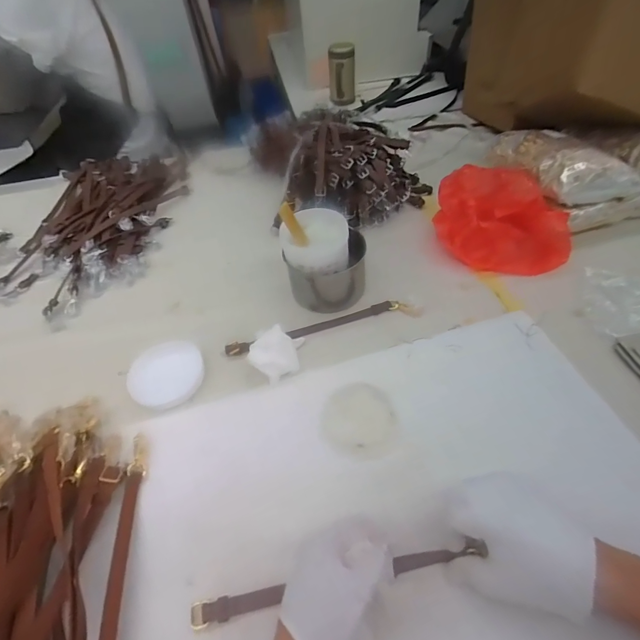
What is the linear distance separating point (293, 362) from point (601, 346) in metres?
0.47

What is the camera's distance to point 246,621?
1.244ft

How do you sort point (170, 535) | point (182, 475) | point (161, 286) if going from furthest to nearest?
point (161, 286) > point (182, 475) > point (170, 535)

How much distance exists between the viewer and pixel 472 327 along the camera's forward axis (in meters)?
0.60

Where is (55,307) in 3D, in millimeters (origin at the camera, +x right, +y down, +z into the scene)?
(-496, -24, 706)

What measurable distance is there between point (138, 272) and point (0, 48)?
885 mm

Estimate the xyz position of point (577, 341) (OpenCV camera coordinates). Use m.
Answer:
(0.407, 0.035, 0.596)

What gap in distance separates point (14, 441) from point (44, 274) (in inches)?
17.92

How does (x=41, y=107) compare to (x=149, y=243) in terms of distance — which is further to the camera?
(x=41, y=107)

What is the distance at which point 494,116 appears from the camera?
3.548 ft

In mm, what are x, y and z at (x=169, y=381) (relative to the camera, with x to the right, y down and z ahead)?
(-229, 93, 572)

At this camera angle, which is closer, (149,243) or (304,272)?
(304,272)

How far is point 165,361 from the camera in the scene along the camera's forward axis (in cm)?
58.0

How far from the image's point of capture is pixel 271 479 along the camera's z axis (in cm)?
46.4

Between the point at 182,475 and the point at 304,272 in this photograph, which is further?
the point at 304,272

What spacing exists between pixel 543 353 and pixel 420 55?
141.9 centimetres

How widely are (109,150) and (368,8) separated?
1.03 meters

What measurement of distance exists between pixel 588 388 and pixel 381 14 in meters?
1.42

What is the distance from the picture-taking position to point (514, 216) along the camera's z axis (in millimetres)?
686

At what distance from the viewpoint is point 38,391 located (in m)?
0.59

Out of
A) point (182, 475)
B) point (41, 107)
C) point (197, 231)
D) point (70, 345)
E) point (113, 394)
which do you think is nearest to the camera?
point (182, 475)

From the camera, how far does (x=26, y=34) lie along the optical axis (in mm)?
1042

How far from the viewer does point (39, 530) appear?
0.41 metres
